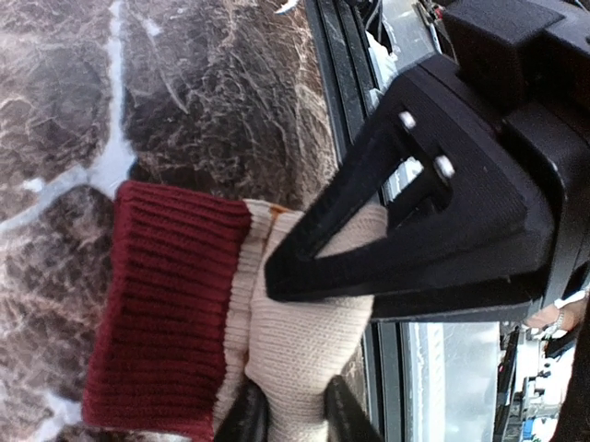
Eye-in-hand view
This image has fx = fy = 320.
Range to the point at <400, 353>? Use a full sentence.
In camera coordinates, the point at <400, 353> has a depth of 0.184 m.
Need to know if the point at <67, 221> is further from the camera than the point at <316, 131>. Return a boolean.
False
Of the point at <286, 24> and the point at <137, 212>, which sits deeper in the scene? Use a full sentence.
Checking the point at <286, 24> against the point at <137, 212>, the farther from the camera turns out to be the point at <286, 24>.
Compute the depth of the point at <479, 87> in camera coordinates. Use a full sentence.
The point at <479, 87> lies at roughly 0.066 m from the camera.
